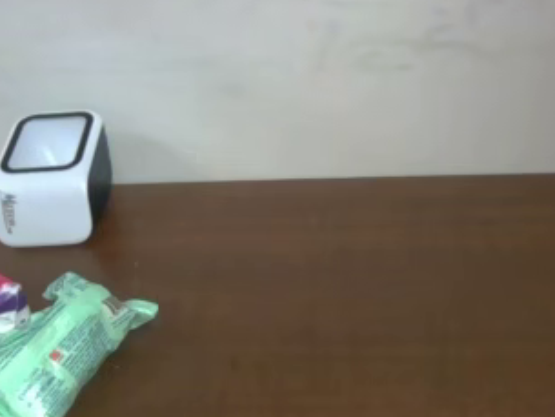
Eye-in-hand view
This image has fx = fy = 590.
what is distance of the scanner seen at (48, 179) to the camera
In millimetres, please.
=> 514 mm.
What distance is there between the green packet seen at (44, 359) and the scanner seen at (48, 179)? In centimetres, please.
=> 23.3 cm.
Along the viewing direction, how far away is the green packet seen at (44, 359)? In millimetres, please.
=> 320 mm.
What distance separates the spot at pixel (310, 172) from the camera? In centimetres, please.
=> 64.0 cm.
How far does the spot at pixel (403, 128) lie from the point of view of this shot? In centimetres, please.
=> 61.1 cm.
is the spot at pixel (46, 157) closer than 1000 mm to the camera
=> Yes.
